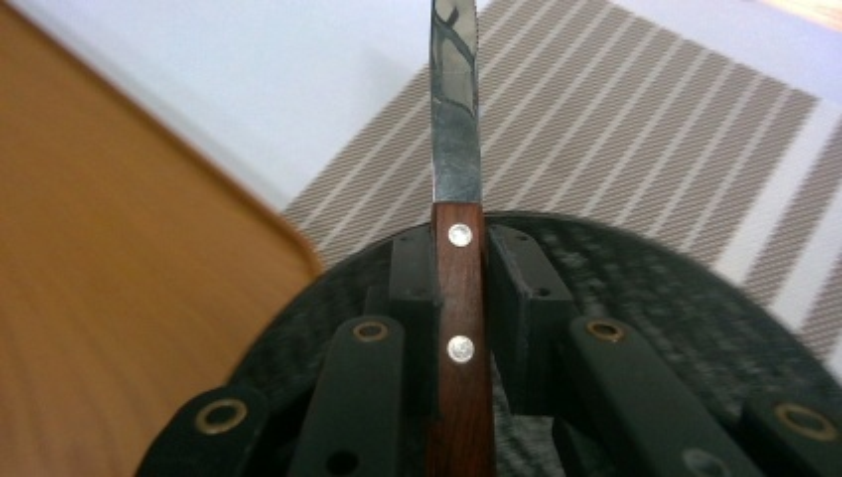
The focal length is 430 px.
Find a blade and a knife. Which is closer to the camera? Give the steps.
Blade: at (457, 173), depth: about 10.5 cm
Knife: at (459, 442), depth: about 7.8 cm
Compare the depths: 7.8 < 10.5
Answer: knife
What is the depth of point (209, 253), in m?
0.18
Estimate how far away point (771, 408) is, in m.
0.05
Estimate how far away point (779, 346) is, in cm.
13.1
